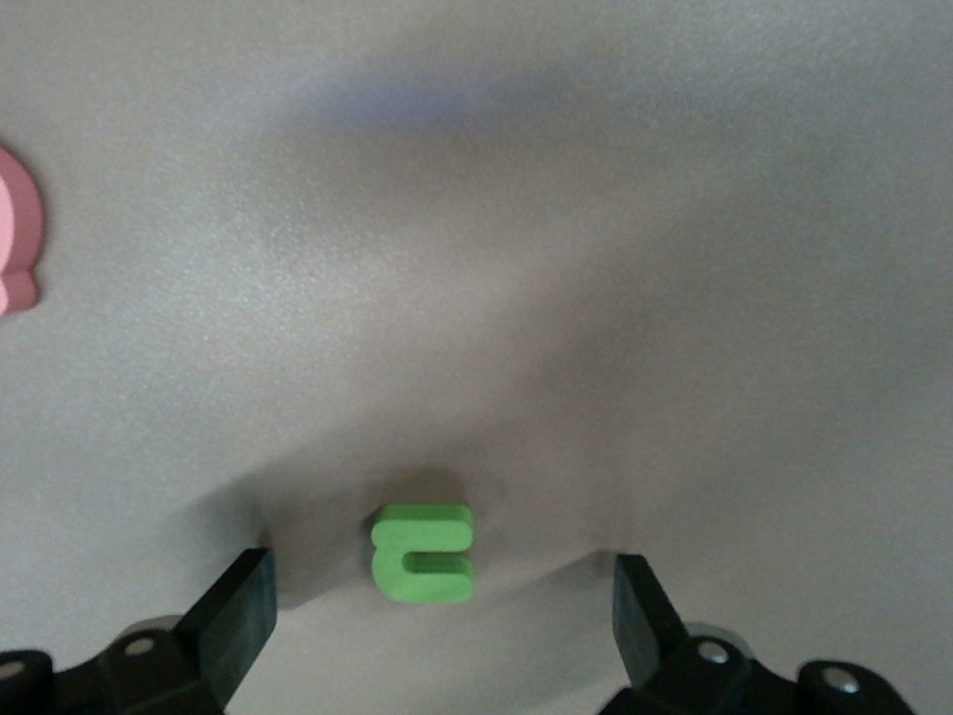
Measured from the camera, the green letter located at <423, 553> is 6 inches away.
